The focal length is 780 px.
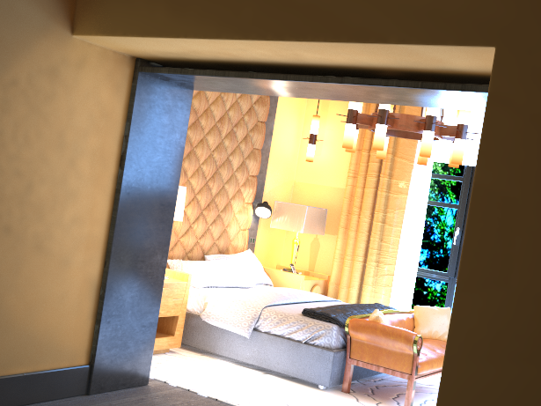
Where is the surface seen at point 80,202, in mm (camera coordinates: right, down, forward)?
(-1168, -5, 4777)

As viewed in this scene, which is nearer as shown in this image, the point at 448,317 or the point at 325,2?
the point at 325,2

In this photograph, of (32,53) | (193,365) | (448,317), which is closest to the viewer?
(32,53)

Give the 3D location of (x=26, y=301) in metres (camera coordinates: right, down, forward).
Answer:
(-1.42, 0.58, 4.52)

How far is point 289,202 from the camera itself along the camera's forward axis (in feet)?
30.4

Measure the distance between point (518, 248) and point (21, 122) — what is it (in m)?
2.73

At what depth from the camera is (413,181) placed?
8.31 m

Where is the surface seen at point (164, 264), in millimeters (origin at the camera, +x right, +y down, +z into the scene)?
(-745, 435, 5484)

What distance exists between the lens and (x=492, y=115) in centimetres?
322

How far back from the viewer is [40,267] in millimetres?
4572

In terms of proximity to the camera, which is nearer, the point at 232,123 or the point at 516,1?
the point at 516,1

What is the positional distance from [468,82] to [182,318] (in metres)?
3.51

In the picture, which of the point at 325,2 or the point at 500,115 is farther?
the point at 325,2

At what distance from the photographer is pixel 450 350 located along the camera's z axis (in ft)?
10.6

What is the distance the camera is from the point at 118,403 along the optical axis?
4.94 m

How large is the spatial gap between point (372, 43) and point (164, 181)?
2.25 meters

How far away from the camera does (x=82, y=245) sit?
484 centimetres

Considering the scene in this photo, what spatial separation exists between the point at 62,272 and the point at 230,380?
184cm

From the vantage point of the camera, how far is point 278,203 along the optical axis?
8555 millimetres

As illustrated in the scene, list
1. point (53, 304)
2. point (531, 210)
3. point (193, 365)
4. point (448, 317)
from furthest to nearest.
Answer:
1. point (448, 317)
2. point (193, 365)
3. point (53, 304)
4. point (531, 210)

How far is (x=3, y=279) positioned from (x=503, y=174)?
2.77m

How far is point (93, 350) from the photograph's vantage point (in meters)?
5.02

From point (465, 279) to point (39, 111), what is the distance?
2.57 metres
